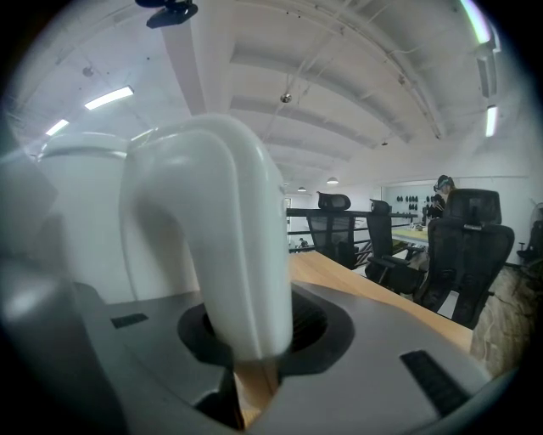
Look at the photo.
(1) does the spot at pixel (316, 213) sit further than 50 cm away from the lens
Format: JSON
Solution: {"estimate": true}
(2) How far back from the lens is the spot at pixel (369, 158) in cm? Format: JSON
Solution: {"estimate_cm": 431.4}
(3) Range to the spot at pixel (327, 280) in cm? Format: JSON
Solution: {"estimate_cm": 44.6}
